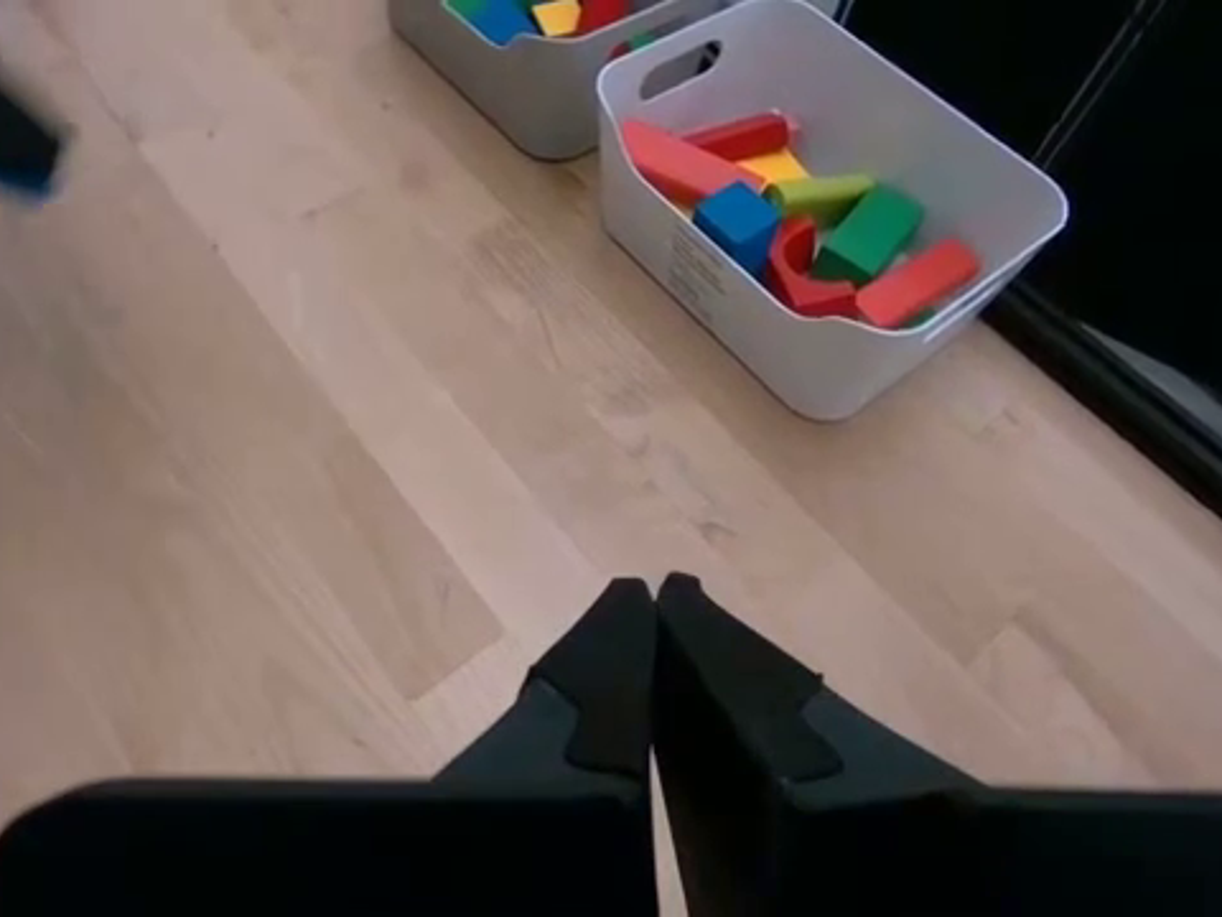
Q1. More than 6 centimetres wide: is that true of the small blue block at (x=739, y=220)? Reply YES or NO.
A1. NO

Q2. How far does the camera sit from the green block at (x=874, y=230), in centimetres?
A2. 41.7 centimetres

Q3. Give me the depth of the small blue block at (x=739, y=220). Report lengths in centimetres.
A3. 37.2 centimetres

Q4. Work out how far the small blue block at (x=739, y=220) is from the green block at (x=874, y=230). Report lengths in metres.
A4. 0.090 metres

